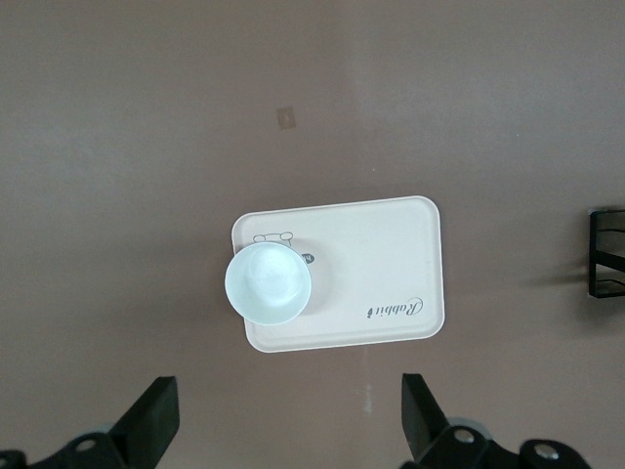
Tell me the width of the light blue cup at pixel x=268, y=276 in the real world. (in millimeters)
=> 120
Checking: how far is the tray at pixel x=372, y=253 from my camera right now (millimeters)?
=> 569
